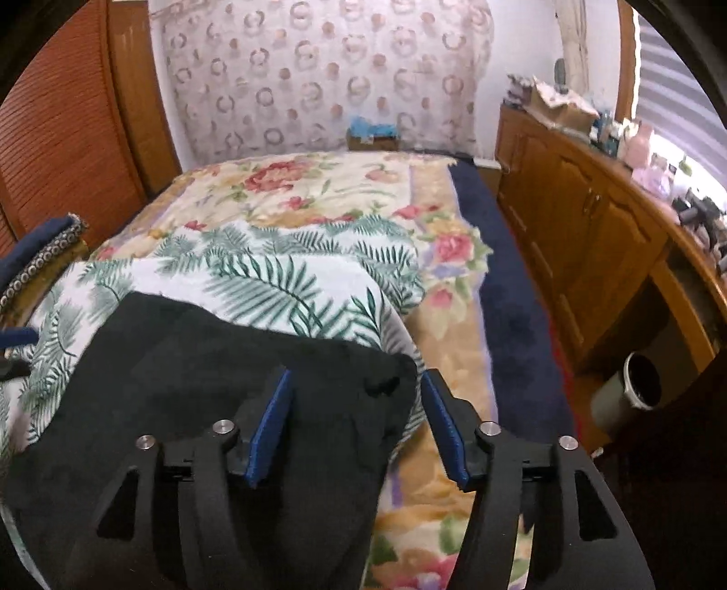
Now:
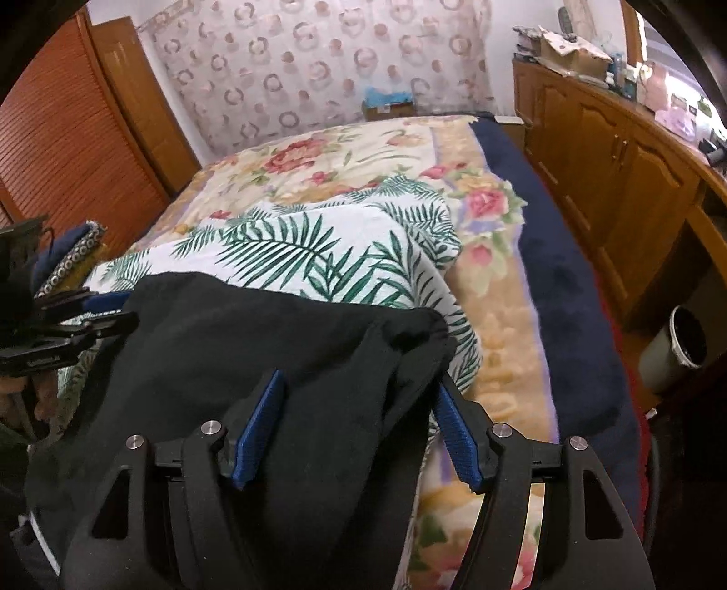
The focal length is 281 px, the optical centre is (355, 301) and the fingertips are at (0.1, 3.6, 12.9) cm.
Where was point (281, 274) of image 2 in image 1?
[267, 316]
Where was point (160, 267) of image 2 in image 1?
[146, 284]
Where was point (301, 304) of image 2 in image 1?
[291, 339]
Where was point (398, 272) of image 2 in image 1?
[371, 328]
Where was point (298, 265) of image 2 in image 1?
[283, 309]
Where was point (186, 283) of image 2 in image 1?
[182, 311]
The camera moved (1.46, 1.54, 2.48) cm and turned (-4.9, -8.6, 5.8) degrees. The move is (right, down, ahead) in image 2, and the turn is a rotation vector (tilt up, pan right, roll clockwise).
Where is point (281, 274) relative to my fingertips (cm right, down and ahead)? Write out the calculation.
In image 1: (267, 316)
Lens distortion: small
With the camera's turn undone = (267, 316) rotated by (4.9, 8.6, -5.8) degrees = (312, 298)
Parallax in x = 312 - 281 = 31 px
Pixels from centre = 312 - 355 = -43 px
Depth = (focal length × move right - pixels from centre × move ahead) / parallax = (281 × 1.46 - (-43) × 2.48) / 31 = (410.26 - (-106.64)) / 31 = 516.9 / 31 = 16.7 cm
Right of the camera = (x - centre x) × depth / focal length = (281 - 355) × 16.7 / 281 = -4.4 cm
Down from the camera = (y - centre y) × depth / focal length = (274 - 301) × 16.7 / 281 = -1.6 cm
From the fingertips = (right, down, depth) - fingertips = (-4.4, -1.6, 16.7) - (0.1, 3.6, 12.9) = (-4.5, -5.2, 3.8) cm
Between the fingers? no
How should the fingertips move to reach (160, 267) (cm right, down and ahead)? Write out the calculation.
In image 1: (146, 284)
Lens distortion: too large to triangulate
Depth ≈ 23.3 cm
Right of the camera ≈ -19.7 cm
Down from the camera ≈ -3.3 cm
From the fingertips = (right, down, depth) - fingertips = (-19.7, -3.3, 23.3) - (0.1, 3.6, 12.9) = (-19.8, -6.9, 10.4) cm
Between the fingers? no
